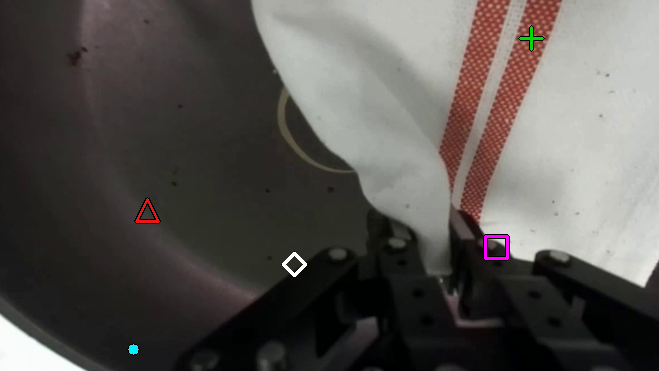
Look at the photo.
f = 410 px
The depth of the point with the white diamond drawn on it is 236 millimetres.
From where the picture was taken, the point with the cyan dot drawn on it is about 222 millimetres away.
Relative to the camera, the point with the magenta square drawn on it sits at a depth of 129 millimetres.
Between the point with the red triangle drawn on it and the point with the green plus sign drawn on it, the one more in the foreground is the point with the green plus sign drawn on it.
